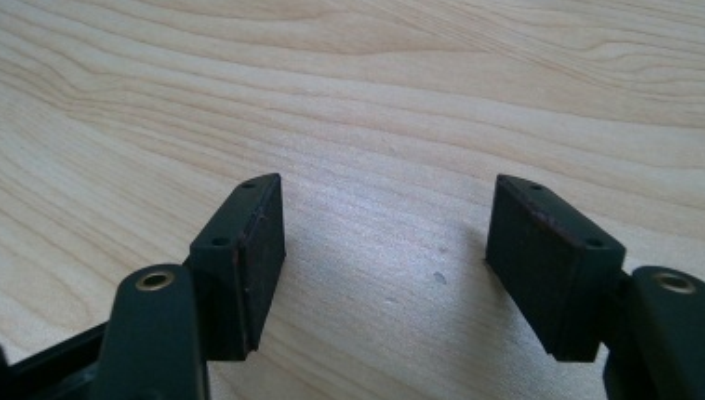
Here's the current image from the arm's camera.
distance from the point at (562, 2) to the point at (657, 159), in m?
The distance is about 0.074 m.
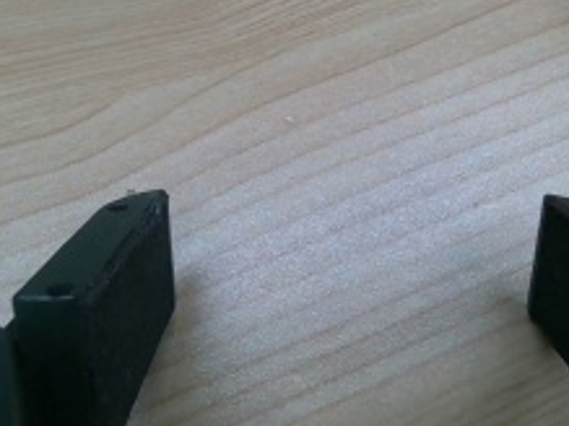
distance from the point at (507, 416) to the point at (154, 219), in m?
The distance is about 0.070 m.
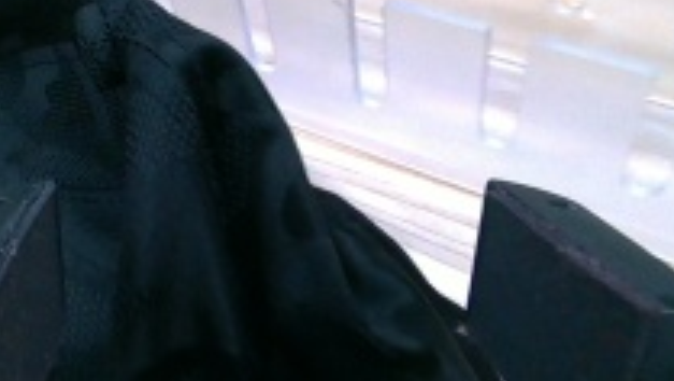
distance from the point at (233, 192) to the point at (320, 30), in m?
The distance is about 0.092 m.
